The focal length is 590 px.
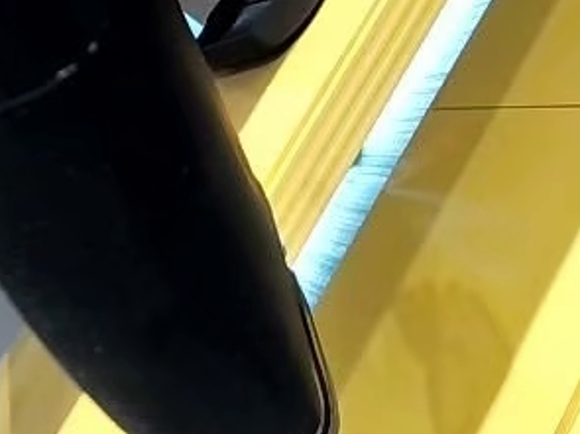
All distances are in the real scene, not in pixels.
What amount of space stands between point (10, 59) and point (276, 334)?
4.9cm

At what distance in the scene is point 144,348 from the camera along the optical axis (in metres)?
0.077

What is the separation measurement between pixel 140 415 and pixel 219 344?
0.056ft

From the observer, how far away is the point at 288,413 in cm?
9.1

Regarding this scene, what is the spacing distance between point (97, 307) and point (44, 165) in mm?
20

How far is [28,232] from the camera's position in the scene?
0.066 meters

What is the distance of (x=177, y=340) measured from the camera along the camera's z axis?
0.252 feet

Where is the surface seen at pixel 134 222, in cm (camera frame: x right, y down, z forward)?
(-1.8, 0.1, 6.8)

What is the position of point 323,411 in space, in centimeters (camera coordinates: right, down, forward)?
(0.5, 3.0, 9.9)

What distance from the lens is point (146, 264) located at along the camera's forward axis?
71mm

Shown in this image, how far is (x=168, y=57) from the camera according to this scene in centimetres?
6.5

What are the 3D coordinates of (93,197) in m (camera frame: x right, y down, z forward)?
(-0.022, -0.002, 0.065)

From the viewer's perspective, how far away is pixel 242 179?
0.255 ft

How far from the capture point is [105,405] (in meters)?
0.086

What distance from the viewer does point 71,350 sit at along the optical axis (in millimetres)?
77
